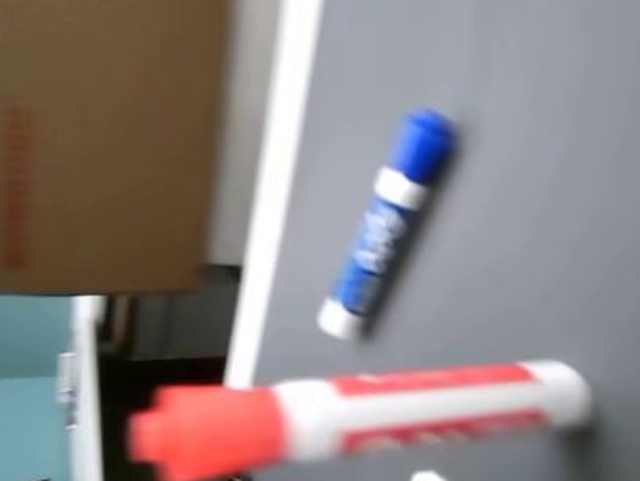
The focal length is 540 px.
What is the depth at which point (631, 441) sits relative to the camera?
131mm

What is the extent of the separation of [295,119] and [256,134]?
0.732 ft

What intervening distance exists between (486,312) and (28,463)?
2115mm

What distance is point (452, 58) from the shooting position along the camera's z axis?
0.193m

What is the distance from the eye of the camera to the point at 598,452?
0.459ft

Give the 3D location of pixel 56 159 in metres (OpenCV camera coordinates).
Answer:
(-0.228, -0.071, 0.496)

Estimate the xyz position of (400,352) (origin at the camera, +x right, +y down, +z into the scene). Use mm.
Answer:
(34, 47, 226)

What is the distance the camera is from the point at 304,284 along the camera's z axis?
31.9cm

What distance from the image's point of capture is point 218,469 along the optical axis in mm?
109

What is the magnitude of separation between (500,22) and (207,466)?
0.153m

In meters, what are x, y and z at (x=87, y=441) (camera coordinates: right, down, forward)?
(-0.541, 0.471, 1.351)

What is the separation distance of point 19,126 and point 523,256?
0.453 m

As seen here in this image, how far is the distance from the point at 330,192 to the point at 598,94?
6.51 inches

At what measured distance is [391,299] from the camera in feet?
0.765

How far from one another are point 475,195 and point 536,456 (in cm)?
8.4

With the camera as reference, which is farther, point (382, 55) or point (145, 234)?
point (145, 234)

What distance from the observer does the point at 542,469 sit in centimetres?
15.7

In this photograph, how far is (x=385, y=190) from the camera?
0.208m

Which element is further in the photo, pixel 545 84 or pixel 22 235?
pixel 22 235

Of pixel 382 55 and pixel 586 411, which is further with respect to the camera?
pixel 382 55

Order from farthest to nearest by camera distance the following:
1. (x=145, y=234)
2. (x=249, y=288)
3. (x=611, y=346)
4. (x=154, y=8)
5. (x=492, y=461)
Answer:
(x=145, y=234), (x=154, y=8), (x=249, y=288), (x=492, y=461), (x=611, y=346)

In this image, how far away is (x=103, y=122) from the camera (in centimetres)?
49.5

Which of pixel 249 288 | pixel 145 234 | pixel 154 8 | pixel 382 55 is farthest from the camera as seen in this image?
pixel 145 234
